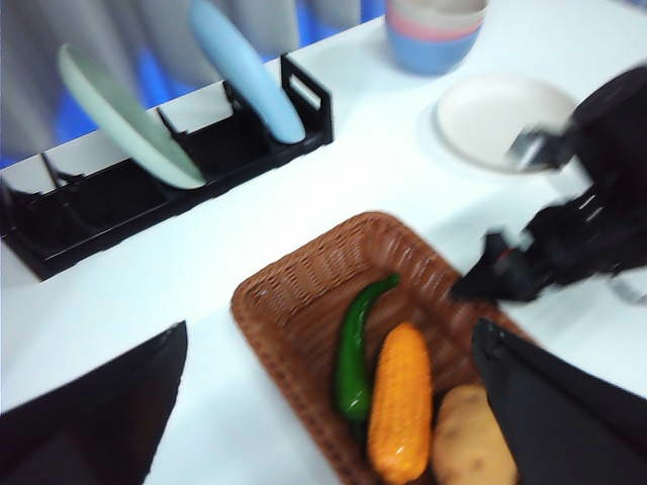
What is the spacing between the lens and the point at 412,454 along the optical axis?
33.4cm

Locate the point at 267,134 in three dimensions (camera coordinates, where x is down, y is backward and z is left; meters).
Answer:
(-0.138, -0.584, 0.081)

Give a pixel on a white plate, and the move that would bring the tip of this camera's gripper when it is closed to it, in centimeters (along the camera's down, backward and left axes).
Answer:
(499, 116), offset (-21.1, -53.5, -24.5)

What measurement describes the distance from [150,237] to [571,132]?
18.04 inches

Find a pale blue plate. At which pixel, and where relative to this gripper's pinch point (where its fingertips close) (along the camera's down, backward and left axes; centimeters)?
(248, 70), offset (-20.6, -34.4, 8.6)

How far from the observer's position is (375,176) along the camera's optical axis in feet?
1.991

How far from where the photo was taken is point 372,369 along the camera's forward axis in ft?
1.402

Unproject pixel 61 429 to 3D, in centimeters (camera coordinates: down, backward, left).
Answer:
(3.2, -7.8, 4.6)

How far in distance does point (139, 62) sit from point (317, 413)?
1.880 ft

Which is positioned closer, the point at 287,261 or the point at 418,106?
the point at 287,261

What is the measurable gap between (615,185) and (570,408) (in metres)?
0.268

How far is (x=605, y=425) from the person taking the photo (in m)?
0.079

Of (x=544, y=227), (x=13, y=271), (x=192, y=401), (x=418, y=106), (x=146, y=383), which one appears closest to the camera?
(x=146, y=383)

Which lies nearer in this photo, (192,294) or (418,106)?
(192,294)

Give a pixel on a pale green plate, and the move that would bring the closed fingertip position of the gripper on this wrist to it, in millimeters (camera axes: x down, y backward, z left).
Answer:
(116, 116), offset (-147, -304, 203)

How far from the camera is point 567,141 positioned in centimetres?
32.2

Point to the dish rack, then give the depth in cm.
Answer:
[152, 192], 57.4 cm

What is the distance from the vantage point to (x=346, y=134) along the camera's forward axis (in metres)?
0.660

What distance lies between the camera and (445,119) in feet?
2.131

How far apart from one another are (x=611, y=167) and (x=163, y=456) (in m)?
0.421

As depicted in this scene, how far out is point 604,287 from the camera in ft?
1.622
